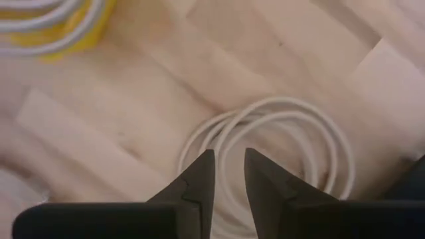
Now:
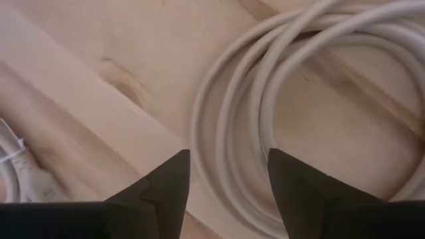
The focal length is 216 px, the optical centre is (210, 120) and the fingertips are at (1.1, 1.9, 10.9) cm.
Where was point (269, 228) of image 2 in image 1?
[236, 235]
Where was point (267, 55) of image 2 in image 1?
[221, 133]
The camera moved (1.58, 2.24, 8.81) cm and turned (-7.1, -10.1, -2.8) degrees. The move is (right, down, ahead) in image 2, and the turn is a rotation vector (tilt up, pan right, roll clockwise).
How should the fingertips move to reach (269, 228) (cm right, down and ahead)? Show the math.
In image 1: (236, 235)
Lens distortion: small
Without the rotation = (236, 235) rotated by (7.1, 10.1, 2.8) degrees = (268, 208)
Shift in y = 208 - 228 = -20 px
Pixels from centre = 208 - 120 = 88 px
Depth = (focal length * move down - pixels from centre * move ahead) / shift = (216 * 2.24 - 88 * 8.81) / (-20) = (483.84 - 775.28) / (-20) = -291.44 / (-20) = 14.6 cm
Right of the camera = (x - centre x) * depth / focal length = (269 - 210) * 14.6 / 216 = 4.0 cm
Down from the camera = (y - centre y) * depth / focal length = (228 - 120) * 14.6 / 216 = 7.3 cm
From the fingertips = (right, down, depth) - fingertips = (4.0, 7.3, 14.6) - (1.1, 1.9, 10.9) = (2.9, 5.4, 3.7) cm
Between the fingers? no
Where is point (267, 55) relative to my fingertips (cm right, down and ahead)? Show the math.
In image 1: (221, 133)
Lens distortion: small
Without the rotation = (221, 133) rotated by (7.1, 10.1, 2.8) degrees = (260, 108)
Shift in y = 108 - 55 = 53 px
Pixels from centre = 108 - 120 = -12 px
Depth = (focal length * move down - pixels from centre * move ahead) / shift = (216 * 2.24 - (-12) * 8.81) / 53 = (483.84 - (-105.72)) / 53 = 589.56 / 53 = 11.1 cm
Right of the camera = (x - centre x) * depth / focal length = (267 - 210) * 11.1 / 216 = 2.9 cm
Down from the camera = (y - centre y) * depth / focal length = (55 - 120) * 11.1 / 216 = -3.3 cm
From the fingertips = (right, down, depth) - fingertips = (2.9, -3.3, 11.1) - (1.1, 1.9, 10.9) = (1.8, -5.2, 0.2) cm
Between the fingers? no
